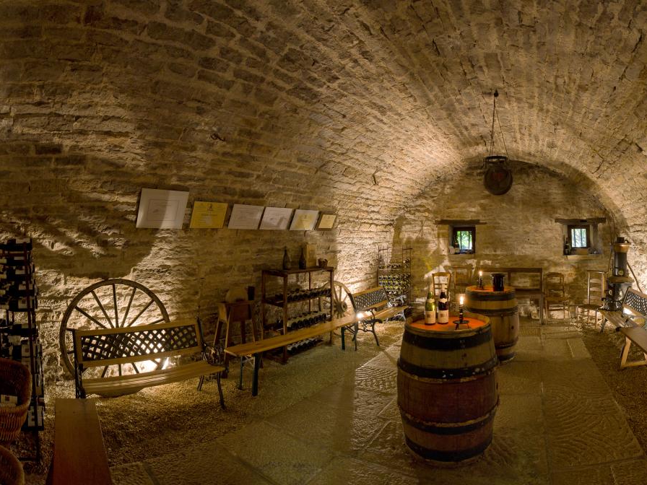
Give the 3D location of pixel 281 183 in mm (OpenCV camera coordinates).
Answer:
(-492, -715, 4986)

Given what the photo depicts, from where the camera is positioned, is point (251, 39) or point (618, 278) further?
point (618, 278)

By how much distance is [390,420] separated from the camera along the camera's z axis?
326 centimetres

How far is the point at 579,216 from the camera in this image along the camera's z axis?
23.5 feet

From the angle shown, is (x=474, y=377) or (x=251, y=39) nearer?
(x=474, y=377)

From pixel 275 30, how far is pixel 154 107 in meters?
1.16

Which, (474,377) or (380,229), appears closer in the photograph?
(474,377)

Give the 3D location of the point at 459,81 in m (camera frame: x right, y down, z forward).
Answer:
(1.30, -1.54, 3.78)

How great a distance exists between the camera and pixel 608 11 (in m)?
2.21

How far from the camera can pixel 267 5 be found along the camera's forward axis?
270 cm

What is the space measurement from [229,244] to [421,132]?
286 centimetres

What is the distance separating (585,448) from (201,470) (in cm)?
262

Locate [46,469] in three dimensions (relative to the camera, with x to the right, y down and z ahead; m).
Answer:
(-1.78, 1.47, 2.76)

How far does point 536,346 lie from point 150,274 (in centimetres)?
481

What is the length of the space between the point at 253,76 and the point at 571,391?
404 cm

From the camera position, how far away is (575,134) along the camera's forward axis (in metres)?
4.52

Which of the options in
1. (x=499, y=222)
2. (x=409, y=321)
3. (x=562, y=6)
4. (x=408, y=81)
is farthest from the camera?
(x=499, y=222)

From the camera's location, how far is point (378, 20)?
2.90 meters

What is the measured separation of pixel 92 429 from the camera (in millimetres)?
2312

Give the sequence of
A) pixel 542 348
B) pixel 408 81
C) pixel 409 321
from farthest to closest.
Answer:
pixel 542 348 → pixel 408 81 → pixel 409 321

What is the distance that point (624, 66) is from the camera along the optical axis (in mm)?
2658

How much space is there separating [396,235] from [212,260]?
452 centimetres

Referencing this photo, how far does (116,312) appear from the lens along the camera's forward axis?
3.98m
